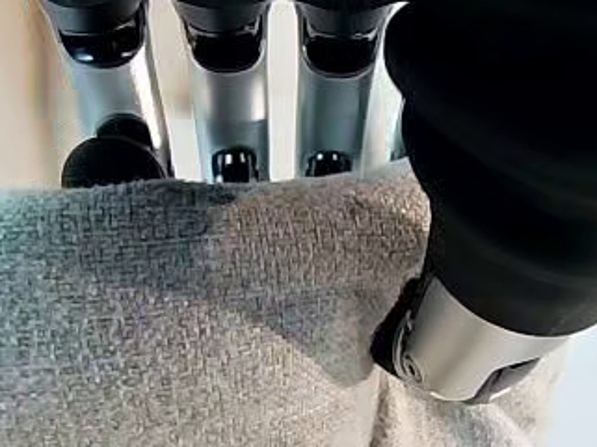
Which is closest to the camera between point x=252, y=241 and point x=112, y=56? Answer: point x=252, y=241
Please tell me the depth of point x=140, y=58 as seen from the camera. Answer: approximately 5.1 inches
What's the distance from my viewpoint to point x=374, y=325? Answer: approximately 3.6 inches
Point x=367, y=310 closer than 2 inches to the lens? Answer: no
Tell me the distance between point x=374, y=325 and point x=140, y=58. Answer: approximately 3.1 inches
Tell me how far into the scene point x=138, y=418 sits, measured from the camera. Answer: approximately 3.1 inches
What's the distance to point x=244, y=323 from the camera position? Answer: approximately 3.2 inches
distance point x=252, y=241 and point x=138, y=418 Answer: approximately 1.2 inches
